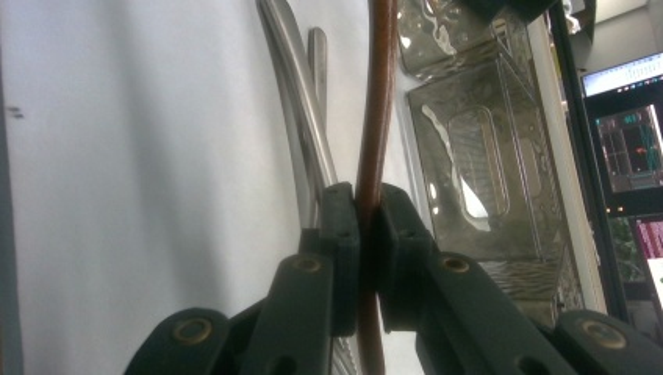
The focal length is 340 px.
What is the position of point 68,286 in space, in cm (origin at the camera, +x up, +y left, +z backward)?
(-2.6, 6.8, -8.7)

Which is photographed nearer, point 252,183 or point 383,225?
point 383,225

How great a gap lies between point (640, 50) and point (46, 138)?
3.286 m

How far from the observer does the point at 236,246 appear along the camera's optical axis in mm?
131

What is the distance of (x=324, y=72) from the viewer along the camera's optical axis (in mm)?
196

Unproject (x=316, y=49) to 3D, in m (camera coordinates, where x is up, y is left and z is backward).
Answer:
(0.079, 0.008, -0.194)

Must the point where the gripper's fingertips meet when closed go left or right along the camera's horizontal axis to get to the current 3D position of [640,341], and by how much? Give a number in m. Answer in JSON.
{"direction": "right", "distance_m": 0.039}

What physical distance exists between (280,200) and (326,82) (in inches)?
3.23

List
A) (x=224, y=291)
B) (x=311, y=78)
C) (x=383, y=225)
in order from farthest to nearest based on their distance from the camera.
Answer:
1. (x=311, y=78)
2. (x=224, y=291)
3. (x=383, y=225)

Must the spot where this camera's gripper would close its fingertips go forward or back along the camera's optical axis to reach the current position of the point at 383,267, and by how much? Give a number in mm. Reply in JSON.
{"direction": "back", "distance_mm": 33}

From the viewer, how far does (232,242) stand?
0.129 metres

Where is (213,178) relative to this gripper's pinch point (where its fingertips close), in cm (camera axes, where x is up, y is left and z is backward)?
(1.0, 5.3, -1.5)

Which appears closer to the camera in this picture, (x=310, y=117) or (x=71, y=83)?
(x=71, y=83)

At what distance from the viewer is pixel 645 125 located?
157.0cm

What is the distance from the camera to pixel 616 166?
5.381 ft

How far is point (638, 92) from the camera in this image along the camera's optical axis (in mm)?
1574

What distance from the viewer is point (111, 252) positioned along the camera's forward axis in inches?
3.79

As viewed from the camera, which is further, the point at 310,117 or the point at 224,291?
the point at 310,117

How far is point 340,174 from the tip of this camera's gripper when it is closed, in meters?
0.082

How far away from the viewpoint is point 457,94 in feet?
0.861

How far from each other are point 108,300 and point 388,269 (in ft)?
0.255

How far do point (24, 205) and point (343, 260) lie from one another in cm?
8.0

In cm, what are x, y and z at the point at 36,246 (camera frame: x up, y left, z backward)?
(-1.4, 7.3, -8.4)

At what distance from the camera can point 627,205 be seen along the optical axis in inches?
63.45

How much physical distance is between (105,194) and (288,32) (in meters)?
0.117

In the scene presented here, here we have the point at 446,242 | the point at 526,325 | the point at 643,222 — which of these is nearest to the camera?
the point at 526,325

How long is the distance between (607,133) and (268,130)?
6.756 ft
